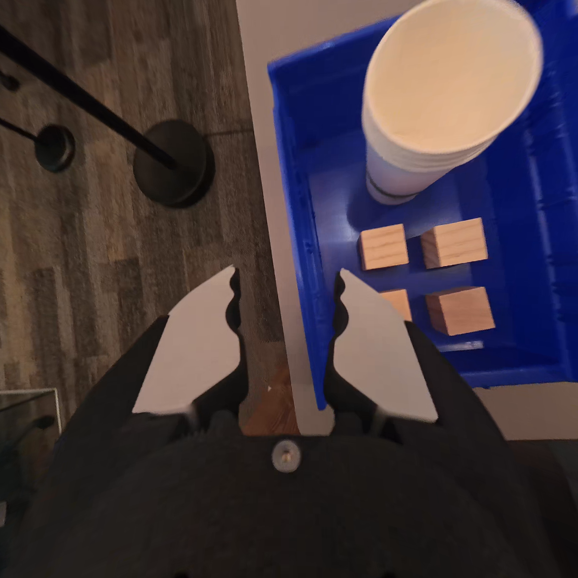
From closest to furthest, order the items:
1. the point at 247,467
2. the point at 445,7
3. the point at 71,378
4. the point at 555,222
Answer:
1. the point at 247,467
2. the point at 445,7
3. the point at 555,222
4. the point at 71,378

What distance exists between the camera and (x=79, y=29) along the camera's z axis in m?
1.25

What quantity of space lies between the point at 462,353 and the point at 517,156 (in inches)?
7.47

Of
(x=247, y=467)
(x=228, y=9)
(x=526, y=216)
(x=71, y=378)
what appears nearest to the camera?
(x=247, y=467)

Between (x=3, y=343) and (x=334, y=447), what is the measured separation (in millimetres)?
2174

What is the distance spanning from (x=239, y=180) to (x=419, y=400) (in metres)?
1.19

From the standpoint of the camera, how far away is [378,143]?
0.526ft

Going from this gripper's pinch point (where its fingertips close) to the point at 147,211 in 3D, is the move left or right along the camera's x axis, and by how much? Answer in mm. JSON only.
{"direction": "left", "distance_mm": 704}

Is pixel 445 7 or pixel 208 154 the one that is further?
pixel 208 154

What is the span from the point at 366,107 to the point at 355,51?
3.33 inches

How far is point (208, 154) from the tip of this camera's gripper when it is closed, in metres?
1.22

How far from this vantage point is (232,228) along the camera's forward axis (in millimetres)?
1110

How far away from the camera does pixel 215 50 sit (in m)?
1.11

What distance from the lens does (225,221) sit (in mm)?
1118

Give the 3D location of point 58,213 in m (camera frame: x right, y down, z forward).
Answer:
(-1.246, -0.410, 1.313)

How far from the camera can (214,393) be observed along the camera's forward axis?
0.07m

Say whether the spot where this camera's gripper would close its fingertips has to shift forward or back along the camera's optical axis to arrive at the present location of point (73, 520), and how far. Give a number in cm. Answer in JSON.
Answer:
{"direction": "back", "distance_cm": 10.0}

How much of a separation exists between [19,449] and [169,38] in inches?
91.74

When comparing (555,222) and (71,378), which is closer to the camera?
(555,222)

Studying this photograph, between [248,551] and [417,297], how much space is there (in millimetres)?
276

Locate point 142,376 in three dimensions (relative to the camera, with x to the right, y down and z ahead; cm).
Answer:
(-4.1, 2.5, 6.8)

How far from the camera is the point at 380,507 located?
43 millimetres

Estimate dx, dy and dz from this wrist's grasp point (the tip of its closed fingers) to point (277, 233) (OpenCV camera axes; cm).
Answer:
(-1.4, -6.0, 15.8)

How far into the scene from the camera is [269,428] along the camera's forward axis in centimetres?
52.9

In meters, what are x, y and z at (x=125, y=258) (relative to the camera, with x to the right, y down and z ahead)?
(-0.833, -0.157, 1.235)

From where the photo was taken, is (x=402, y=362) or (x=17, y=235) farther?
(x=17, y=235)

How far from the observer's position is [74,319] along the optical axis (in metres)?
1.31
